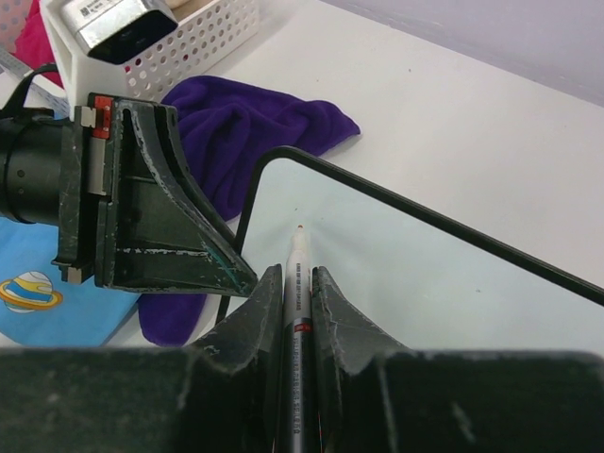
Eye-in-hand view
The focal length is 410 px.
How far does the camera sit from the spot at column 601, row 60?
A. 466 mm
B. 1966 mm
C. 957 mm
D. 4037 mm
=> A
What distance separates the spot at column 515, row 80 from the spot at column 50, row 166?
A. 522 mm
B. 1073 mm
=> A
Depth estimate for the spot at column 515, row 80, please.
A. 4962 mm
B. 1087 mm
C. 2323 mm
D. 509 mm
=> D
camera to the spot at column 364, row 198 distance pls
A. 88 mm
B. 192 mm
=> B
Work out whether the spot at column 84, row 327 or the spot at column 208, row 160 is the more distant one.
A. the spot at column 84, row 327
B. the spot at column 208, row 160
=> B
